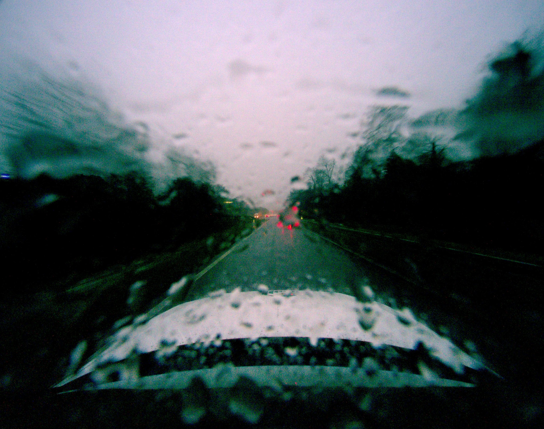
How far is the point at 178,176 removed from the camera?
16709 millimetres

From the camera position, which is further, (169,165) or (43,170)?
(169,165)

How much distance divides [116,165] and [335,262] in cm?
1173

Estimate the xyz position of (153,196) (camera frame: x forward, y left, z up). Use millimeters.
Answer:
(11803, 7120, 952)

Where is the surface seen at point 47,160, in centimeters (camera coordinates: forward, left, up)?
(751, 840, 192)

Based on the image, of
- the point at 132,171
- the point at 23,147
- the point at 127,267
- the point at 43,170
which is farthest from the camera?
the point at 132,171

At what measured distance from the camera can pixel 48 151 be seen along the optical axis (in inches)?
312

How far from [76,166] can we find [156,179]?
12.3ft

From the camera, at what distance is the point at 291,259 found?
675cm

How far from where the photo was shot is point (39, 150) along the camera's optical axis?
755 cm

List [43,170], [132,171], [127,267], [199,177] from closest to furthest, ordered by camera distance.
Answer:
[127,267] → [43,170] → [132,171] → [199,177]

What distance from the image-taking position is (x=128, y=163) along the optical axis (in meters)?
10.6

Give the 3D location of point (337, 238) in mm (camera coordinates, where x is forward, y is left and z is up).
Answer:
(12141, -3687, -1468)

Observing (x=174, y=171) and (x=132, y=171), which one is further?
(x=174, y=171)

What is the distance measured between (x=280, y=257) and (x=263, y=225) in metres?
22.5

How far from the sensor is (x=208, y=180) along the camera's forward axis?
71.2 feet

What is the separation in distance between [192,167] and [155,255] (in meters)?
11.3

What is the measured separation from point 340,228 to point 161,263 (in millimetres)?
13247

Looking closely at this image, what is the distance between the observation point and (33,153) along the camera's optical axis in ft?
25.4

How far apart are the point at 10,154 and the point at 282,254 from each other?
32.8 feet

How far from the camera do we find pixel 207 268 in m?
5.96

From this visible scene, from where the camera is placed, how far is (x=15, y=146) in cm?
712

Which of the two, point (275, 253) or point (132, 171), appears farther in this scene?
point (132, 171)
